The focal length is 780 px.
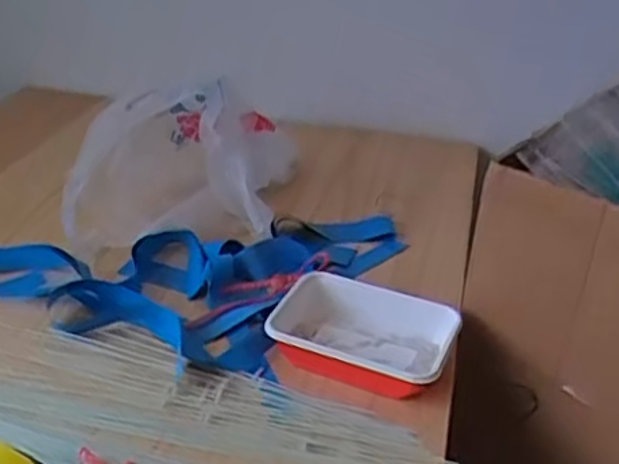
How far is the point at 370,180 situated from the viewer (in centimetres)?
132.7

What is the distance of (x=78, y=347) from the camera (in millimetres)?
749

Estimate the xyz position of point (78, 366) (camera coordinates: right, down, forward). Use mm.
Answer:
(-219, 127, 731)

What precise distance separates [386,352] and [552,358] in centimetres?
17.8

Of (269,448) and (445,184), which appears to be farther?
(445,184)

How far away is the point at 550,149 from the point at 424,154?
58.0cm

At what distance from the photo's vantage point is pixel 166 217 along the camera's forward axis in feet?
3.137

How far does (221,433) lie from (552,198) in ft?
1.157

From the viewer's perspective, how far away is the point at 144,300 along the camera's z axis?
0.796 meters

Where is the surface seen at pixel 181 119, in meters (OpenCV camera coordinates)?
(-0.160, -0.141, 0.967)

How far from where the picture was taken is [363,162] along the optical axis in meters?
1.293

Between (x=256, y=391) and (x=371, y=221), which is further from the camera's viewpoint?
(x=371, y=221)

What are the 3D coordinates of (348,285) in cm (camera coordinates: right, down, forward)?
(4.0, 5.4, 79.6)

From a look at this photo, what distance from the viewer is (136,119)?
3.040 ft

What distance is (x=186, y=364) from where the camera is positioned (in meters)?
0.731

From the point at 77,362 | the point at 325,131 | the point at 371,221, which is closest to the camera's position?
the point at 77,362

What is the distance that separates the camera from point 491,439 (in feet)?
2.617

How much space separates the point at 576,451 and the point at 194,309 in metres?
0.416

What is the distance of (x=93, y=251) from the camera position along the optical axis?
3.005 ft

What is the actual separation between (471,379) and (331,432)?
183mm

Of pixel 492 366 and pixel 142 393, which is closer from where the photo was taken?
pixel 142 393

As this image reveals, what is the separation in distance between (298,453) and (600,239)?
12.61 inches

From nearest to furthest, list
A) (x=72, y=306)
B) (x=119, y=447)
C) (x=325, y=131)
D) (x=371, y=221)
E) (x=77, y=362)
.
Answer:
(x=119, y=447)
(x=77, y=362)
(x=72, y=306)
(x=371, y=221)
(x=325, y=131)
